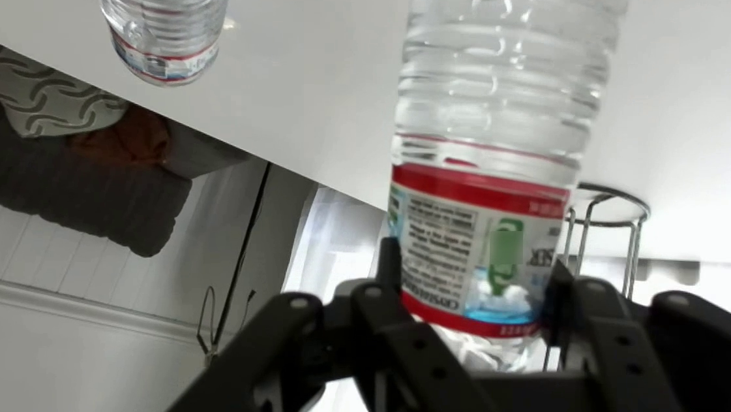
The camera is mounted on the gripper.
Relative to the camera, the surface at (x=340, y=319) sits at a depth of 4.6 inches.
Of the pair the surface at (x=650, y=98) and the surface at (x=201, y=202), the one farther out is the surface at (x=201, y=202).
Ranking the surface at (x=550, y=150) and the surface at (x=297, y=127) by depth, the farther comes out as the surface at (x=297, y=127).
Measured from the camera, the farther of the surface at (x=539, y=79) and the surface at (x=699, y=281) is the surface at (x=699, y=281).
